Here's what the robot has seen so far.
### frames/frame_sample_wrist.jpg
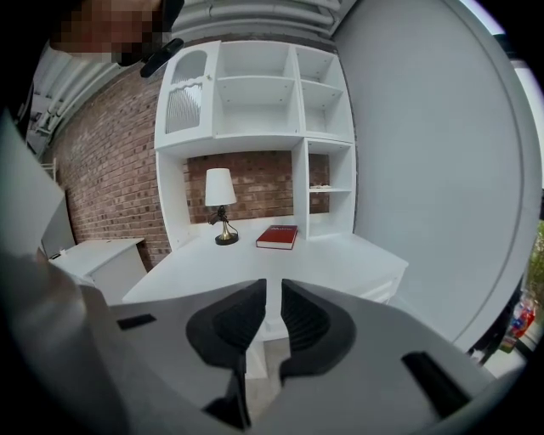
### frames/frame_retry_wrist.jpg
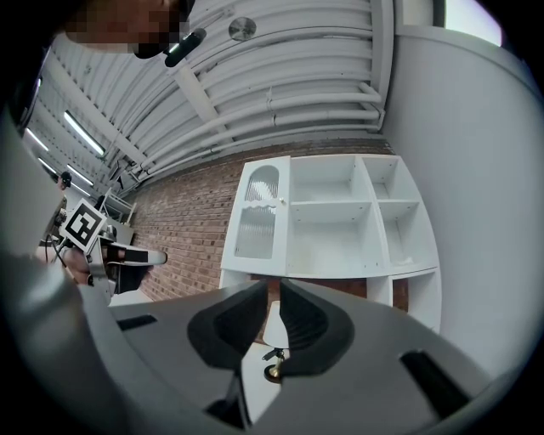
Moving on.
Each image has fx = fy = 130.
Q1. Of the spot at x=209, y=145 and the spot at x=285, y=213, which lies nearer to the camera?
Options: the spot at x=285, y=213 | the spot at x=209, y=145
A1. the spot at x=285, y=213

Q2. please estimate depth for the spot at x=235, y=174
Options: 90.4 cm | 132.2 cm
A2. 132.2 cm

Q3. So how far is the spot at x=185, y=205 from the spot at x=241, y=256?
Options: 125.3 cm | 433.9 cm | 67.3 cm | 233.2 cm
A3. 125.3 cm

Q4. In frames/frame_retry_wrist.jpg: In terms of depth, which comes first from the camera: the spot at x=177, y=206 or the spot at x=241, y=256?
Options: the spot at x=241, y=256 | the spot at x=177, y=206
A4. the spot at x=241, y=256

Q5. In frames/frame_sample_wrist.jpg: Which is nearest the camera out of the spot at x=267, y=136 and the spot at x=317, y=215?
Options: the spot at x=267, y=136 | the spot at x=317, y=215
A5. the spot at x=267, y=136

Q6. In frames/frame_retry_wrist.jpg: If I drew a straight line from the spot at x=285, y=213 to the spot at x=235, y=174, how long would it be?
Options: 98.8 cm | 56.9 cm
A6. 98.8 cm

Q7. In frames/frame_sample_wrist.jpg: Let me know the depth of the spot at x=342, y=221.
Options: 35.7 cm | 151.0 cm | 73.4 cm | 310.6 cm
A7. 73.4 cm

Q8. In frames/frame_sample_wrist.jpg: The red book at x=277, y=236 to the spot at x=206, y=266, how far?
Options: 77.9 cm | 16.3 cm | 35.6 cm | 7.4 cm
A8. 35.6 cm

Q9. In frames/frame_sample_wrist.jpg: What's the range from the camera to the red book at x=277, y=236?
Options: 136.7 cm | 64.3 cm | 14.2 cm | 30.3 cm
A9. 64.3 cm

